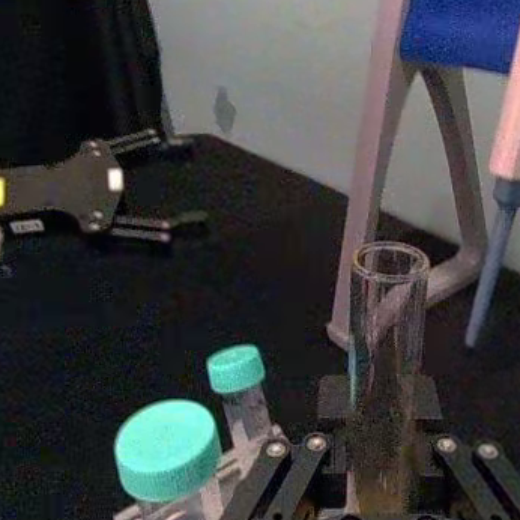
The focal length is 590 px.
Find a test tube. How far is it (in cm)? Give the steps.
Pixel: (380, 405)
Edge pixels: (349, 376), (413, 379)
Size in pixels = sqrt((413 - 349)**2 + (379 - 376)**2) = 64 px
Actual size ~ 1.5 cm
Depth = focal length * actual size / size in pixels = 590 * 1.5 / 64 = 13.8 cm
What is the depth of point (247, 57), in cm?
76.8
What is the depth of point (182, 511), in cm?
20.3
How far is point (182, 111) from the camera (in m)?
0.982
